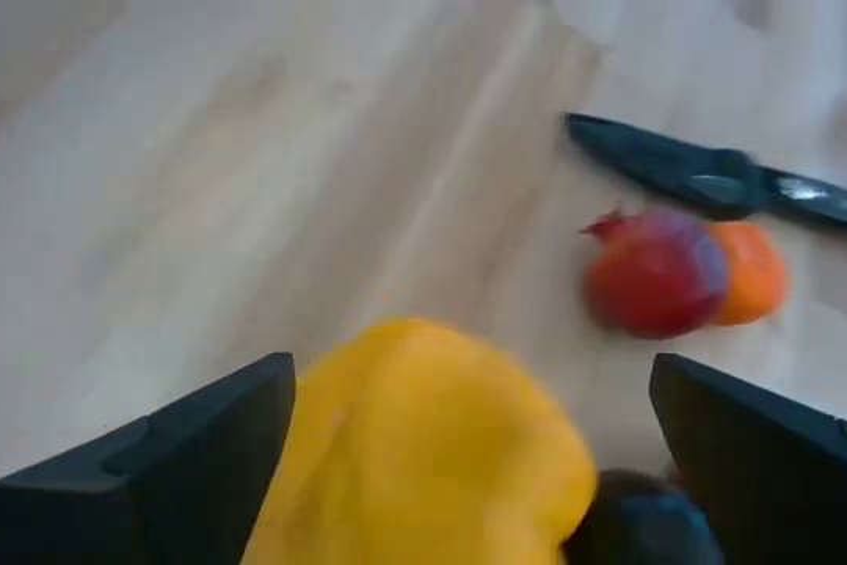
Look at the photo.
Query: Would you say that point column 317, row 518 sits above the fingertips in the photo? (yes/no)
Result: No.
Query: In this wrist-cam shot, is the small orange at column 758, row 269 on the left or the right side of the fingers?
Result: For the small orange at column 758, row 269, it's right.
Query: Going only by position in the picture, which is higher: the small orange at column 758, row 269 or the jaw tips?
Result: The small orange at column 758, row 269 is higher in the picture.
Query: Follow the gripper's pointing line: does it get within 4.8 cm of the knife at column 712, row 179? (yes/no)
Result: no
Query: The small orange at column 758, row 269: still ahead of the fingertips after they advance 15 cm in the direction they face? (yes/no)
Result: no
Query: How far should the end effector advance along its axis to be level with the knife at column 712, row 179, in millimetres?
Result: 132 mm from the fingertips.
